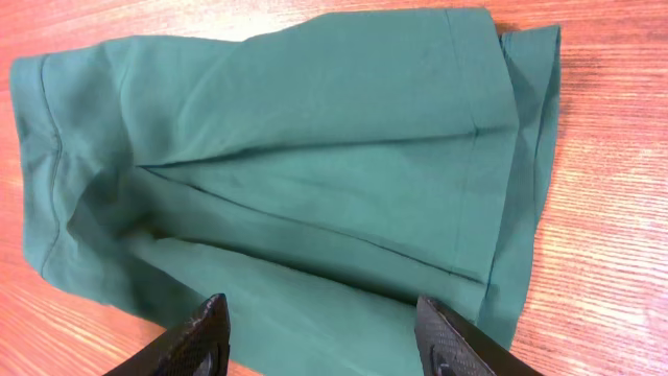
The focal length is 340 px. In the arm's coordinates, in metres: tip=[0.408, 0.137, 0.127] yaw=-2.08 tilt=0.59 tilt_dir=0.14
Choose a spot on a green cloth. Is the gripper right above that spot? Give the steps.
Green cloth: pixel (297, 170)
Where the gripper would land: (409, 248)
Error right in the picture ≈ -0.078 m
Error up in the picture ≈ 0.052 m
Picture right, in the arm's axes = (cos(yaw), sin(yaw)) = (cos(-2.08), sin(-2.08)) = (-0.487, -0.873)
Picture up, in the arm's axes = (-sin(yaw), cos(yaw)) = (0.873, -0.487)
Move = error right * picture right + error up * picture up = -0.078 * (-0.487, -0.873) + 0.052 * (0.873, -0.487) = (0.083, 0.043) m
Goal = tip + move = (0.408, 0.137) + (0.083, 0.043) = (0.491, 0.180) m
Distance to move = sqrt(0.083^2 + 0.043^2) = 0.093 m
Lined up (within 0.02 m)? 0.093 >= 0.02, so no
